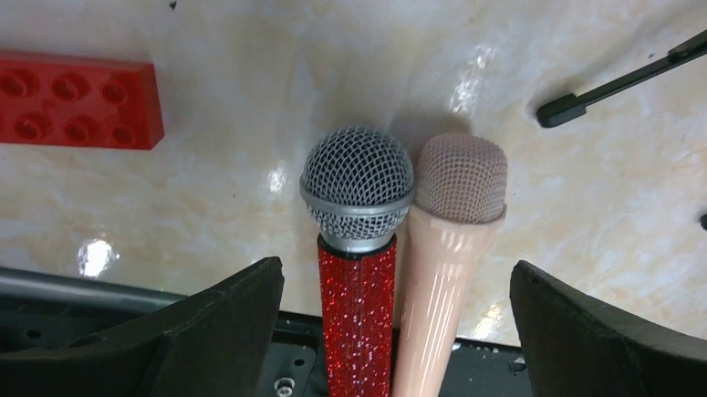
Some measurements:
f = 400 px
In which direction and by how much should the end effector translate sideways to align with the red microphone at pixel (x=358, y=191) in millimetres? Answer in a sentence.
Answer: The side offset from the fingertips to the red microphone at pixel (x=358, y=191) works out to 14 mm left.
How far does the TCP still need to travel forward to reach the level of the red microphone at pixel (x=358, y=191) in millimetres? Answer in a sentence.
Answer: Along the gripper's pointing direction, the red microphone at pixel (x=358, y=191) lies ahead of the fingertips by 28 mm.
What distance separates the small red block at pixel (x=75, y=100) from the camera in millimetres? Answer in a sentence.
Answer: Relative to the camera, the small red block at pixel (x=75, y=100) sits at a depth of 144 mm.
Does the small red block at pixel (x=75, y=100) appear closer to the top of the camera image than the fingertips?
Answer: Yes.
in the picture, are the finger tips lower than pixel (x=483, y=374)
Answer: No.
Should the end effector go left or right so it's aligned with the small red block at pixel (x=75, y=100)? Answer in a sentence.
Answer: Relative to my fingers, the small red block at pixel (x=75, y=100) is on my left.
